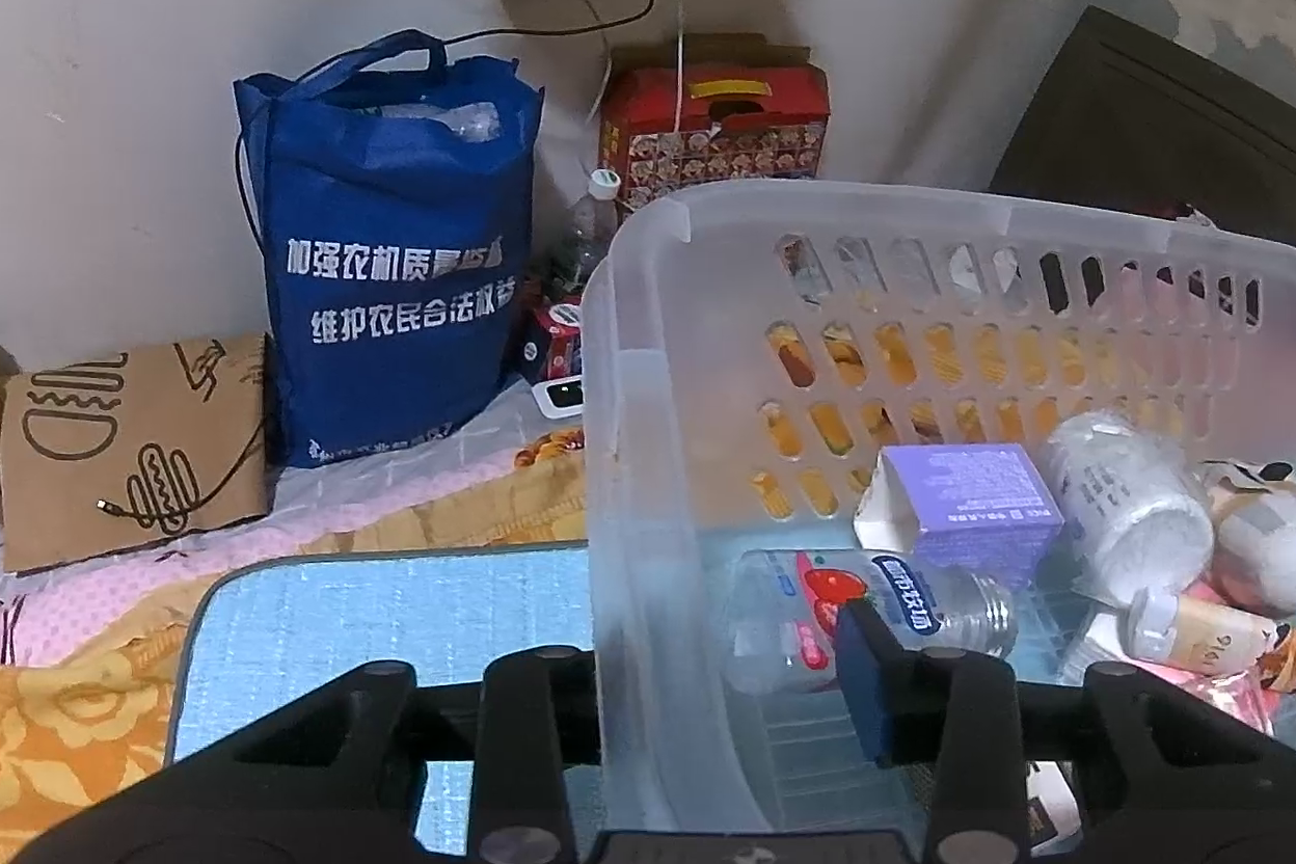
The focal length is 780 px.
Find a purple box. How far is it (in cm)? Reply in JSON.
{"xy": [980, 509], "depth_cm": 22.8}
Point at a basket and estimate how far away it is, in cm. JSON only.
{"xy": [766, 330], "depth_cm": 21.4}
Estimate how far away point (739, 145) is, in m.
0.83
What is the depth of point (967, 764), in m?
0.07
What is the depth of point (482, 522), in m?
0.58
